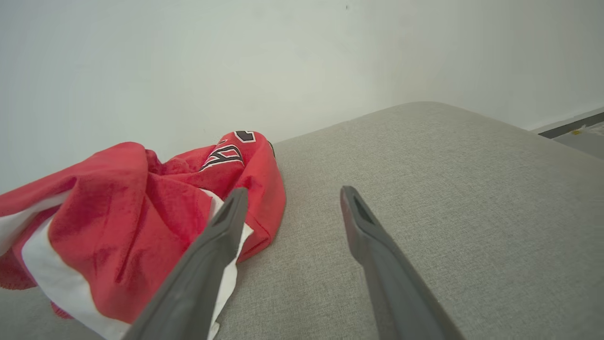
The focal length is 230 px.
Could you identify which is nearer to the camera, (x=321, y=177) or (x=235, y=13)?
(x=321, y=177)

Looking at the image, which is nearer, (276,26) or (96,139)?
(276,26)

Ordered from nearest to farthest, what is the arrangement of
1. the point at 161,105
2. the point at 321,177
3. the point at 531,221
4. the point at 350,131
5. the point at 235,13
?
the point at 531,221 → the point at 321,177 → the point at 350,131 → the point at 235,13 → the point at 161,105

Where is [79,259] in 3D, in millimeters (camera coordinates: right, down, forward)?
(-156, 50, 157)

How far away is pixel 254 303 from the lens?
0.19 metres

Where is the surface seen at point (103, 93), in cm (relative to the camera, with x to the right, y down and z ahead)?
(-48.3, -22.8, 54.5)

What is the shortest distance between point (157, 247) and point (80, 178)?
7.4 cm

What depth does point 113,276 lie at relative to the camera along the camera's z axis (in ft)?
0.52

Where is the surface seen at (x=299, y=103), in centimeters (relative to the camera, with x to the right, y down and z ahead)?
(-0.9, -22.2, 61.2)

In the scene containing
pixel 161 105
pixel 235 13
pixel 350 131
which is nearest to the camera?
pixel 350 131

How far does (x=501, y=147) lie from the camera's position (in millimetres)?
273

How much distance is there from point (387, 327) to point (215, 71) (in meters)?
0.63

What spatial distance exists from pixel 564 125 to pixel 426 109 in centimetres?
64.3

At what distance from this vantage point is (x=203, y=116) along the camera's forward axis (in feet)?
1.97

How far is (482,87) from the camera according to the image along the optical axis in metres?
0.64

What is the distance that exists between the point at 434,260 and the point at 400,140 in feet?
0.68

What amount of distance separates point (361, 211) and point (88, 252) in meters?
0.19

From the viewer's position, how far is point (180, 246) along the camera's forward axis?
0.20 m

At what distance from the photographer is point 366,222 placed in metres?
0.09

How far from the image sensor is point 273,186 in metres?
0.26

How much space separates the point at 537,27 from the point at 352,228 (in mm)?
876

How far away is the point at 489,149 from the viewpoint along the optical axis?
0.28 meters

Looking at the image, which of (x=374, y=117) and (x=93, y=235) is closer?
(x=93, y=235)
